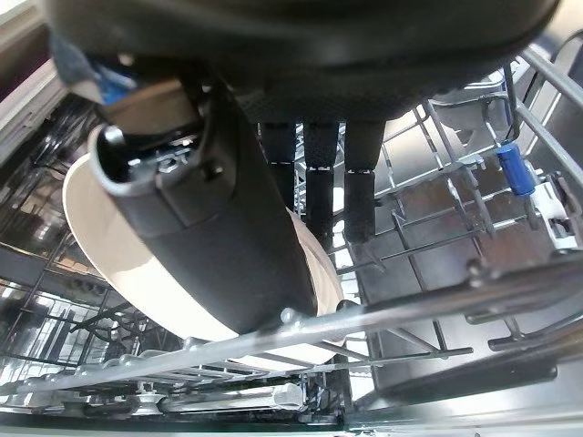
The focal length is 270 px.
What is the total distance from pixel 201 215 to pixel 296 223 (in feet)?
0.204

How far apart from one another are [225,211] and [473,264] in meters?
0.067

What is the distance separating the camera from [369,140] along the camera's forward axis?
0.123 meters

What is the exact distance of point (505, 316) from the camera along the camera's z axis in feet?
0.217

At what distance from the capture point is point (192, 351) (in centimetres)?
10.8

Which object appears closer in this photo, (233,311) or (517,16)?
(517,16)

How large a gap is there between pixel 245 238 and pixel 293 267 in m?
0.024

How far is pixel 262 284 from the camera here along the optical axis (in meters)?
0.075

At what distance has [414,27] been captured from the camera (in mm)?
43

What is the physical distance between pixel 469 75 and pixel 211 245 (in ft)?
0.203

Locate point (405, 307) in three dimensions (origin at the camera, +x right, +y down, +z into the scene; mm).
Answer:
(27, 19, 66)

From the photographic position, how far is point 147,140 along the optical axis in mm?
52

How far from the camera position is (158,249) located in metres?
0.060

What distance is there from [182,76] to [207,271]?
1.59 inches

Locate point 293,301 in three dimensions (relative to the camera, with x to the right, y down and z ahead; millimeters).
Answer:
(1, 24, 88)

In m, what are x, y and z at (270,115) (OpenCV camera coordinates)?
(-0.005, -0.028, 0.069)

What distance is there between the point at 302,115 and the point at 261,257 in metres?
0.037

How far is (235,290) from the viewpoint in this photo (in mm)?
73

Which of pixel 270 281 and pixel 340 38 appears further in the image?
pixel 270 281

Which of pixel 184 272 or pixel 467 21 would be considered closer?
pixel 467 21

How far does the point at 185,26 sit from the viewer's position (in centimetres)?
4.1
